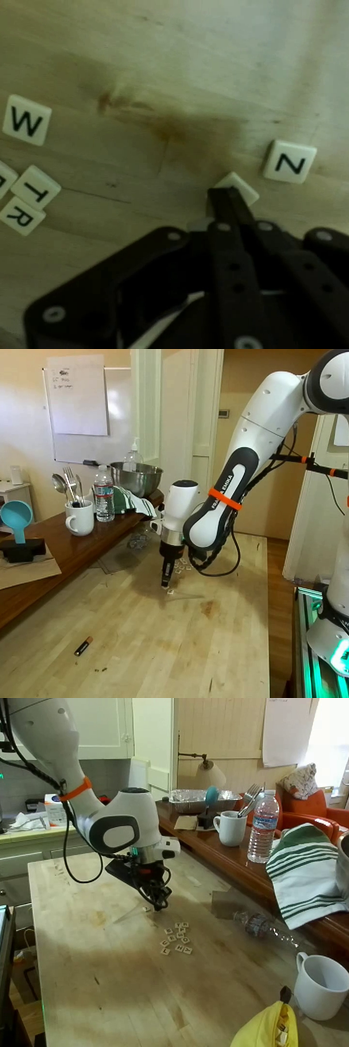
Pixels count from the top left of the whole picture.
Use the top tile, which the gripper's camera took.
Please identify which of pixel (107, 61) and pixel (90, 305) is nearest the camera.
Pixel (90, 305)
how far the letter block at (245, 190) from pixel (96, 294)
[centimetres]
10.1 cm
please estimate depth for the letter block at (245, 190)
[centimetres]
17.4 cm
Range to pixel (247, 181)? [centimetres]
17.2 cm
